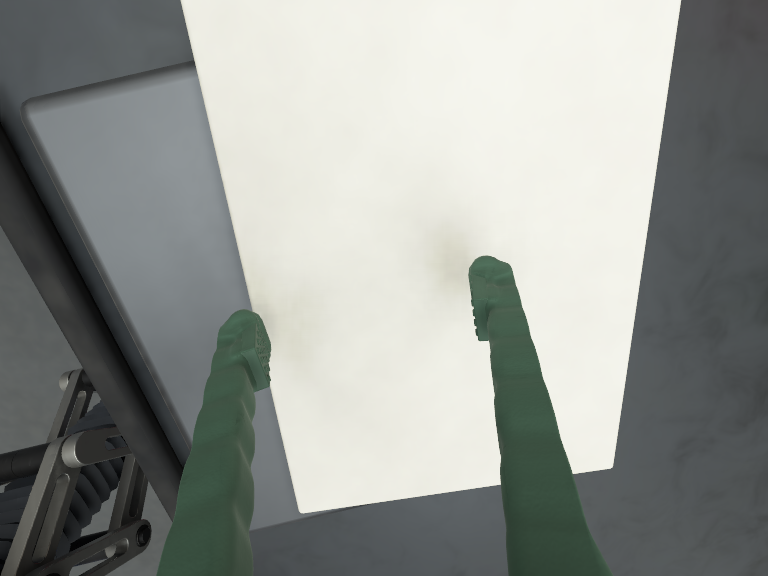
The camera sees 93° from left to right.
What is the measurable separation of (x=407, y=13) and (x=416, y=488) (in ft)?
0.88

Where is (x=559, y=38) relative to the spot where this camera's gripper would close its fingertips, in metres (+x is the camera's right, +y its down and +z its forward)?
(0.087, -0.121, -0.009)

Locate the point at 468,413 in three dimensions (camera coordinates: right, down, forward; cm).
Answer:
(5.3, 7.9, 22.7)

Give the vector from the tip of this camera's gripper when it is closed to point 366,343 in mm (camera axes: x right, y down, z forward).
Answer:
(-2, 23, 32)

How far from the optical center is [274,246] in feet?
0.60

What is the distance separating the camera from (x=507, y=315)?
119 mm

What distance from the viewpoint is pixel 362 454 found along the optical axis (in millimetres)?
230

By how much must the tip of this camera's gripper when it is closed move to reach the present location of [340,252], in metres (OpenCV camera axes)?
(-0.015, -0.027, 0.014)

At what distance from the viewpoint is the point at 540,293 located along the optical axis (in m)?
0.20

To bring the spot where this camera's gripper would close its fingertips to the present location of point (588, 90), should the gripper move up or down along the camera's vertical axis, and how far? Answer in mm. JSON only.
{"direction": "up", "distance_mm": 102}

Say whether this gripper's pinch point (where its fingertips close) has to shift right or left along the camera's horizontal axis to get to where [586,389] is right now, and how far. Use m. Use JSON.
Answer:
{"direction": "right", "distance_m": 0.136}

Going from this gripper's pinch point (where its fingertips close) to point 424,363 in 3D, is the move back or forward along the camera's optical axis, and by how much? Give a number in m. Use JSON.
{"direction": "forward", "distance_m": 0.040}

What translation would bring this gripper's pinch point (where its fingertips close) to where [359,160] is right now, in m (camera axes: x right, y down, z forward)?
(-0.004, -0.069, 0.001)

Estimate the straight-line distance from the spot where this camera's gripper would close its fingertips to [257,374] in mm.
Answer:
59

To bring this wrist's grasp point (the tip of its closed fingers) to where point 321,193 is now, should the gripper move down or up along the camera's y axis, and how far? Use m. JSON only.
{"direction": "up", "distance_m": 0.055}

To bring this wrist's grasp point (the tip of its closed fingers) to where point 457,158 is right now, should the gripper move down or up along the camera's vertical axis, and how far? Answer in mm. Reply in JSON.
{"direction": "up", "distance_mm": 72}

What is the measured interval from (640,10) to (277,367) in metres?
0.25

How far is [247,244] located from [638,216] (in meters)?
0.21

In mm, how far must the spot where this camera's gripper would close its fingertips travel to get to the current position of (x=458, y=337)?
65

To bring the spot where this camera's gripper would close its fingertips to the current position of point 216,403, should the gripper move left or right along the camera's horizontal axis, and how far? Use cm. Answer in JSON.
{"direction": "left", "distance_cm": 4.2}
